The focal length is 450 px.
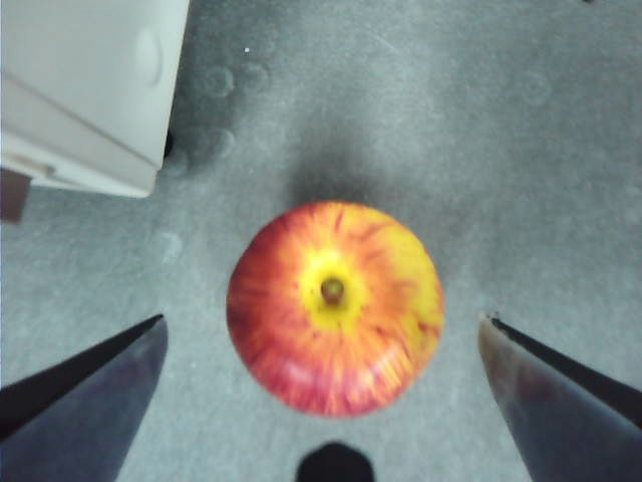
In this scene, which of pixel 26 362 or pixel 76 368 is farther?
pixel 26 362

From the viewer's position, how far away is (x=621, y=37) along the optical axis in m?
0.205

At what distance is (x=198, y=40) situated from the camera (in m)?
0.221

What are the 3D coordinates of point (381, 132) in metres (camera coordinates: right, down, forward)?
(0.024, -0.050, 0.209)

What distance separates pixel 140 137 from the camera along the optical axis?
0.165 meters

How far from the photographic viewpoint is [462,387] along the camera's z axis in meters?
0.194

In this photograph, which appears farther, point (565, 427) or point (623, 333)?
point (623, 333)

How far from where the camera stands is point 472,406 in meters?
0.193

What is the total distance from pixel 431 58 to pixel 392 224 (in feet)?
0.337

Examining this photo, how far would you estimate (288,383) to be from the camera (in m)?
0.143

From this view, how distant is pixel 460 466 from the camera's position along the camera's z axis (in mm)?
190

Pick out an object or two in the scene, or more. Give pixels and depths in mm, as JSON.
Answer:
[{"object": "apple", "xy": [334, 304], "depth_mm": 145}]

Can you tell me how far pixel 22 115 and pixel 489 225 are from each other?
0.566ft

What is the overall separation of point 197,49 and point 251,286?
0.135 meters

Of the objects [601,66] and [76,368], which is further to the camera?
[601,66]

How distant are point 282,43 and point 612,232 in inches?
6.78

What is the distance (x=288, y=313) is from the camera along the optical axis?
14.4cm

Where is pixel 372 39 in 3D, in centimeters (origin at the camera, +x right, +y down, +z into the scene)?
(2.1, -9.5, 21.5)
